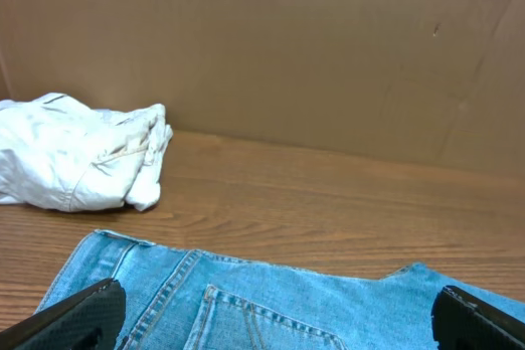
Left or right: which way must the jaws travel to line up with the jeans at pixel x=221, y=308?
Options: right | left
left
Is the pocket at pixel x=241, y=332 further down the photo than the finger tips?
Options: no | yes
yes
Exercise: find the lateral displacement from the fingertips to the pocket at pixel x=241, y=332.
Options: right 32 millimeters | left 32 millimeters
left 32 millimeters
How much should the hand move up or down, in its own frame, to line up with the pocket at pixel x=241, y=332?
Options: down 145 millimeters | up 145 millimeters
down 145 millimeters
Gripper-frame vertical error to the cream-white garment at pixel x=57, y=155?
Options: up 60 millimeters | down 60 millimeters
down 60 millimeters
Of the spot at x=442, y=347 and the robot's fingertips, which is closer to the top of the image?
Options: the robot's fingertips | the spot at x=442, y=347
the robot's fingertips
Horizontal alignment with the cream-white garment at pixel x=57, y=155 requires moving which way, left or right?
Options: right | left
left
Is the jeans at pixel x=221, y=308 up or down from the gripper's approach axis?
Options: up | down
down
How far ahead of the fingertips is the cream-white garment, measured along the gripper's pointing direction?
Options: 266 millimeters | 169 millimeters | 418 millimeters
266 millimeters
